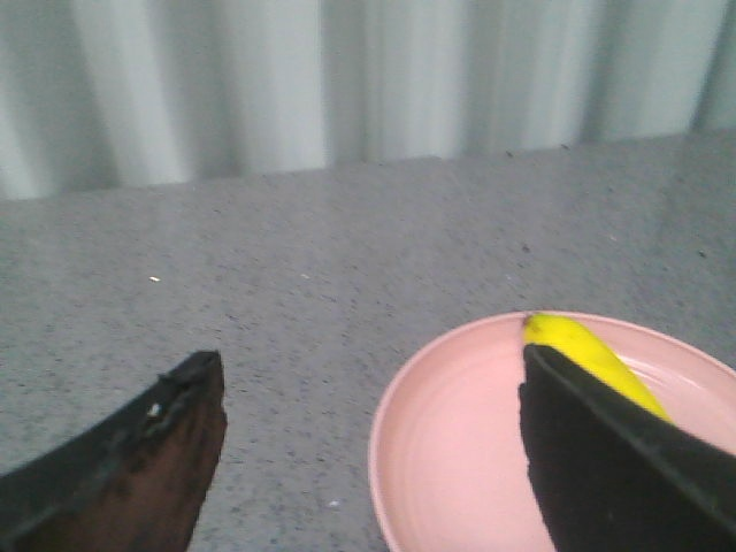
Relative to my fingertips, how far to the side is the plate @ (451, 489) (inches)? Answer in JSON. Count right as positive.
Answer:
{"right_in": 1.7}
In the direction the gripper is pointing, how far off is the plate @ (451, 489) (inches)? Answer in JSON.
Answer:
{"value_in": 4.8}
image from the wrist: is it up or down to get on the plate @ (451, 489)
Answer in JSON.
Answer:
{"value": "down"}
